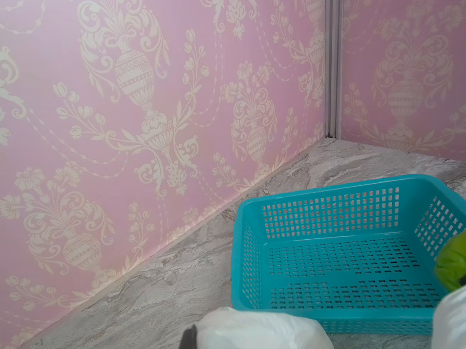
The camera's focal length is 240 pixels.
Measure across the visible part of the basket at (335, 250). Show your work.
Physical size ≈ 25.8 cm
Edge pixels: (361, 333), (364, 182)
Apparent size = √((364 − 361)² + (333 − 182)²) = 151 px
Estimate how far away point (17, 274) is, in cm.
53.7
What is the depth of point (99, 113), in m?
0.51
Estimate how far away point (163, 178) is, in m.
0.64
